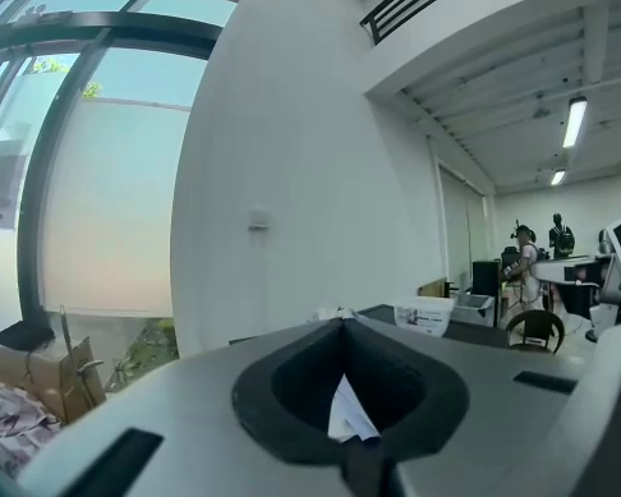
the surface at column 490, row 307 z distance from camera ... 1.3 meters
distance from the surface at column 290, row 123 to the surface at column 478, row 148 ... 3.4 meters
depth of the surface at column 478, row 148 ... 2.3 meters
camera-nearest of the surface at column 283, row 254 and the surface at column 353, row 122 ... the surface at column 283, row 254
